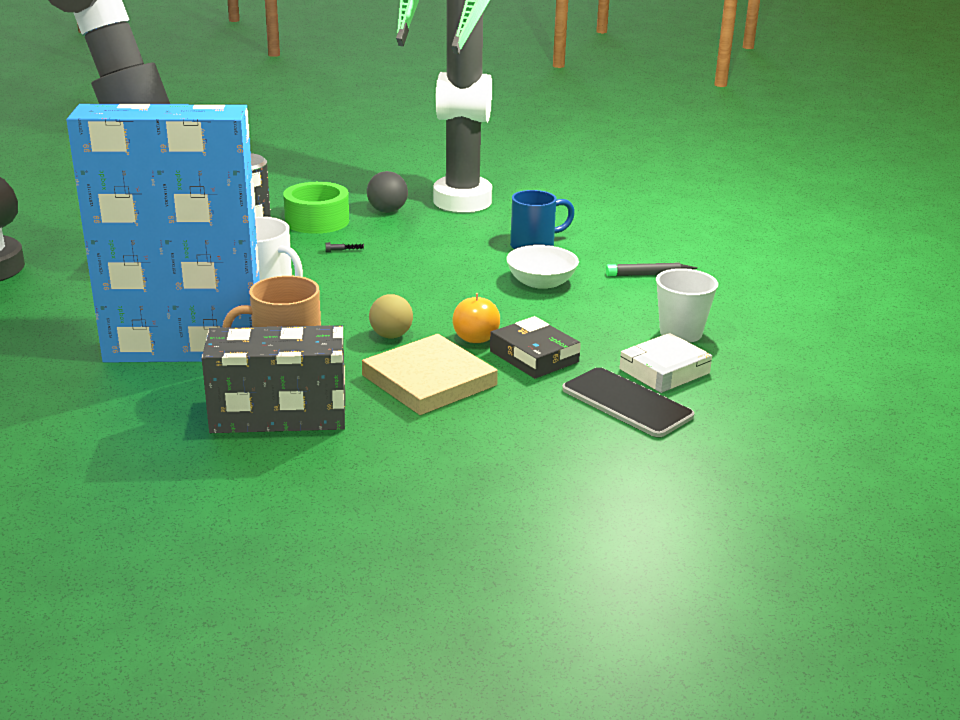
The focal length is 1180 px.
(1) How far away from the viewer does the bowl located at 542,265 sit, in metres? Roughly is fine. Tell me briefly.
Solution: That's 1.7 meters.
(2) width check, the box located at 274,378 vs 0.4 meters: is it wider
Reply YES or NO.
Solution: NO
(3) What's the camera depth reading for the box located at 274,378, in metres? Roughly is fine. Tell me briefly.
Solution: Close to 1.3 meters.
